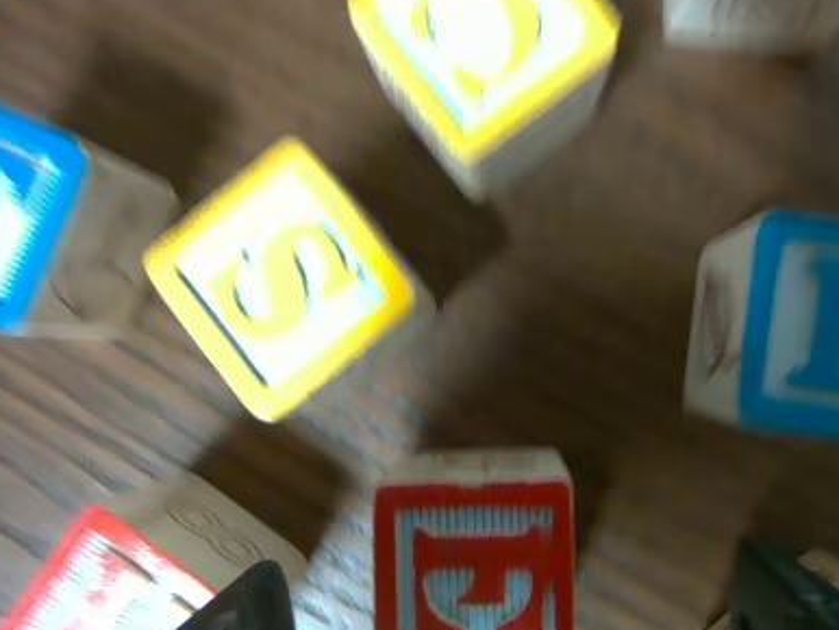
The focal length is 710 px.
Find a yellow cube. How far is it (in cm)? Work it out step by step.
Position in the image: (287, 285)
Opposite edges: (214, 196), (350, 365)
Size in pixels = sqrt((350 - 214)^2 + (365 - 196)^2) = 217 px
Real size ≈ 3.2 cm
Depth = focal length * real size / size in pixels = 710 * 3.2 / 217 = 10.5 cm
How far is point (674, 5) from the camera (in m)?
0.121
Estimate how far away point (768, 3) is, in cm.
11.4
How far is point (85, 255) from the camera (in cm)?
10.9
